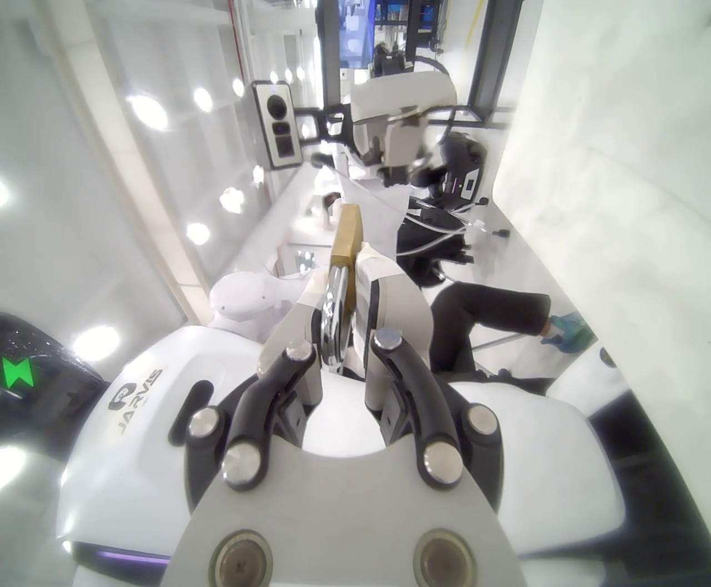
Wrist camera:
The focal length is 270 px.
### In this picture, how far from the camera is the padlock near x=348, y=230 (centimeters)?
around 12.5 cm

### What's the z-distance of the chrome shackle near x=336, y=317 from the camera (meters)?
around 0.104 m

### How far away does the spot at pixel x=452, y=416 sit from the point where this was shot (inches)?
around 3.0 in

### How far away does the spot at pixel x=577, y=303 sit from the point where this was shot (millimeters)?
around 278 mm

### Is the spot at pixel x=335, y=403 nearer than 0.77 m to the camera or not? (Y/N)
Y

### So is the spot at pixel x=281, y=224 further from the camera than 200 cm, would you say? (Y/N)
Y

